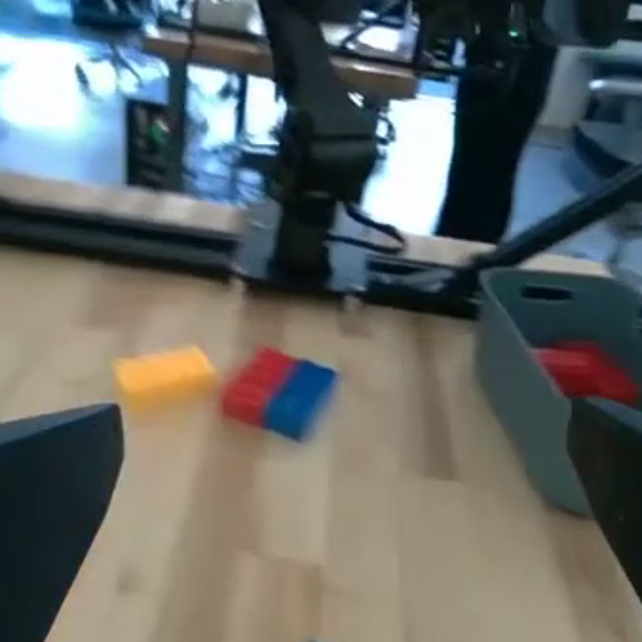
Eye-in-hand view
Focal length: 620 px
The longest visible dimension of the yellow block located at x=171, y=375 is 6.4 centimetres.
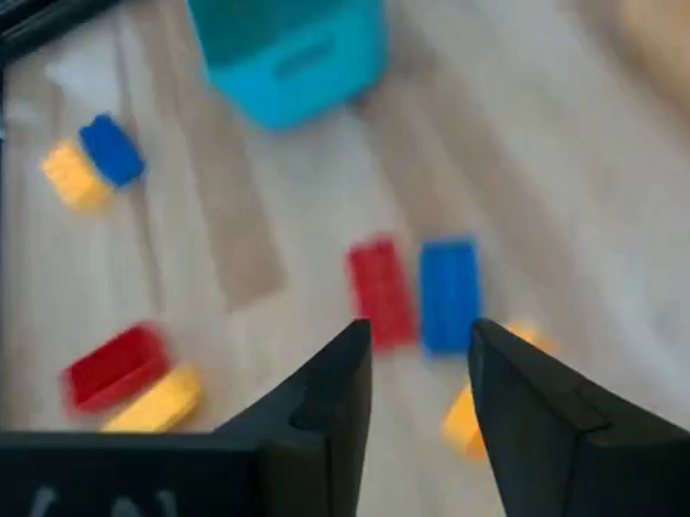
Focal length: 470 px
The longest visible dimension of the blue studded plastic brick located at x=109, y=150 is 5.8 centimetres.
